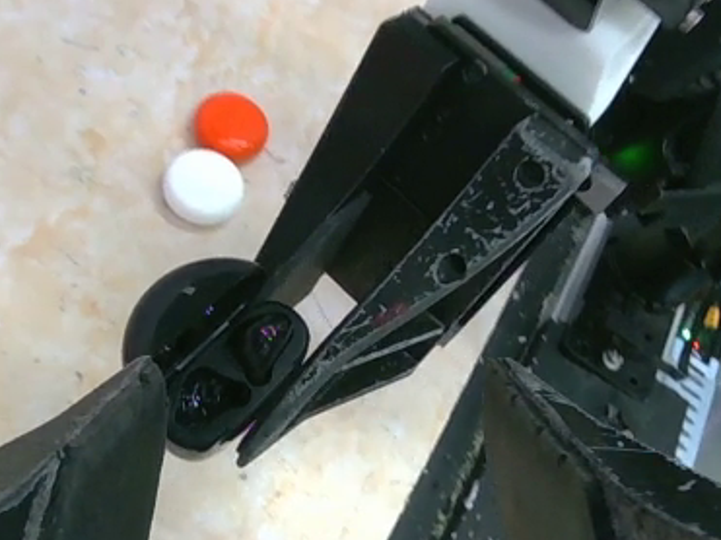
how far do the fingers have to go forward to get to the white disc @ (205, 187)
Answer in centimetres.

25.4 cm.

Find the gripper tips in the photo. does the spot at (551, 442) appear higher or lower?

Lower.

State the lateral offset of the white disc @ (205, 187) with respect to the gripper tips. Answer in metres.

Left: 0.073 m.

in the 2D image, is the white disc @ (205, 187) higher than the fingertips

Yes.

